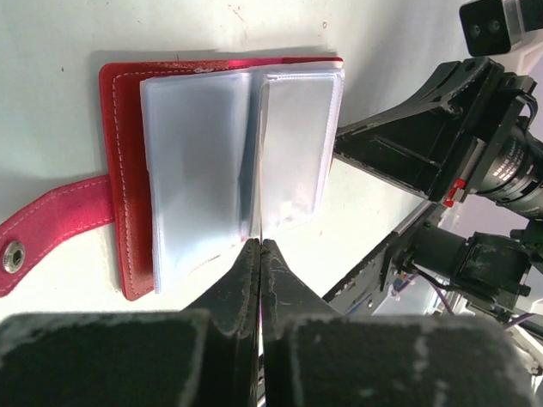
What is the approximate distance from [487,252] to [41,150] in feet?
1.657

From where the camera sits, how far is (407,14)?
292 mm

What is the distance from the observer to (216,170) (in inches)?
6.91

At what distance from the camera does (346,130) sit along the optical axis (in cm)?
25.3

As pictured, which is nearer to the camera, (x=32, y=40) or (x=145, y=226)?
(x=32, y=40)

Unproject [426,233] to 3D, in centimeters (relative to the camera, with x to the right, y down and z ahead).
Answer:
(22.1, 4.4, 52.9)

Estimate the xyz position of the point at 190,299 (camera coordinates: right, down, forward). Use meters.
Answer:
(-0.047, 0.055, 0.212)

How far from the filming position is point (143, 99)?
135mm

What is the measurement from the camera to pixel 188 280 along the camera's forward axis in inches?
8.05

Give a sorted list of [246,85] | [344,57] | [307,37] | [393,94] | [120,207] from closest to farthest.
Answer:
[120,207] → [246,85] → [307,37] → [344,57] → [393,94]

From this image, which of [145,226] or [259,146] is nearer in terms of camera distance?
[145,226]

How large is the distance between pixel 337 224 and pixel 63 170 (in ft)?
0.810

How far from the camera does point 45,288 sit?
0.140 meters

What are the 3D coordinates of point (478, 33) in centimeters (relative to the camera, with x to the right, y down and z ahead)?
(15.6, -12.8, 27.8)

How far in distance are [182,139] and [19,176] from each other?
60 millimetres

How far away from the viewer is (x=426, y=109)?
0.248 m

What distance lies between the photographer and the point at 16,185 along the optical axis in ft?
0.392

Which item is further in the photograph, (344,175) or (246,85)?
(344,175)

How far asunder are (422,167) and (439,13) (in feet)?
0.586

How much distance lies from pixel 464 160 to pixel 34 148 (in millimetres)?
241

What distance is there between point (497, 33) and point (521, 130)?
0.237 ft

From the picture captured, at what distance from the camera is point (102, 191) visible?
142mm

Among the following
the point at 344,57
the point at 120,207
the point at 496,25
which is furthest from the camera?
the point at 496,25
